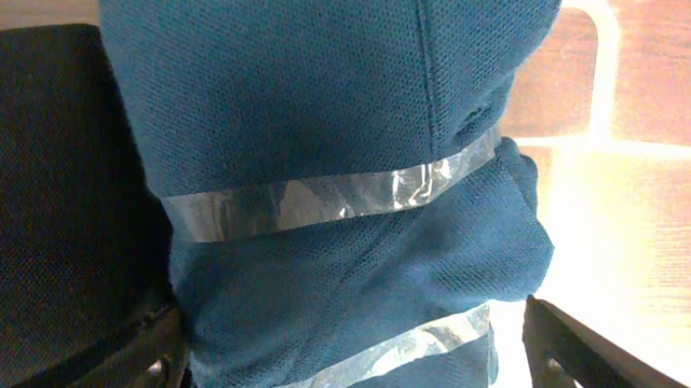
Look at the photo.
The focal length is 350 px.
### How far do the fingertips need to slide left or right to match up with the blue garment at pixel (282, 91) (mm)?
left: 15 mm

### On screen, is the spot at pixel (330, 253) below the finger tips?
no

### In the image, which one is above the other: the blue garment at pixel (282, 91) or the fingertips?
the blue garment at pixel (282, 91)

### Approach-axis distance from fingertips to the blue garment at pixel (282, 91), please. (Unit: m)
0.019 m

